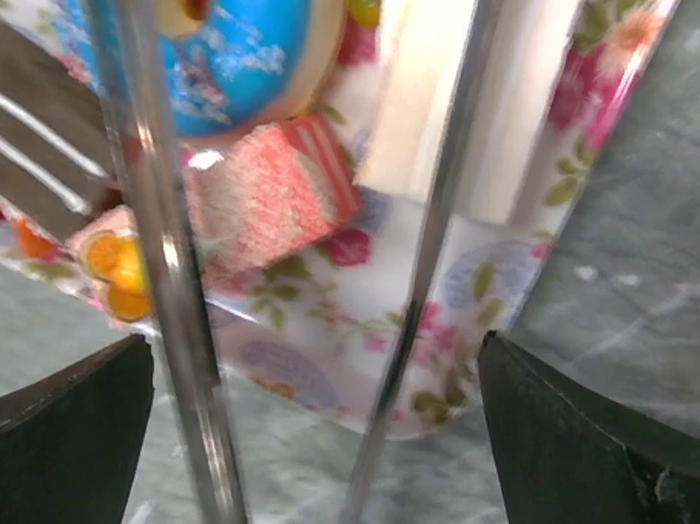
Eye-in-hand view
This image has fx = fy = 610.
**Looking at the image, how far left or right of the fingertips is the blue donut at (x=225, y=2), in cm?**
Left by 1.8 centimeters

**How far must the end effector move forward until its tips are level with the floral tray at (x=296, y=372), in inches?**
0.3 inches

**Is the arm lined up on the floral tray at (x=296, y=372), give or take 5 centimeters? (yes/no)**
Yes

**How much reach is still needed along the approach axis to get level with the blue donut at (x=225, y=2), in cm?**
4.3 centimeters

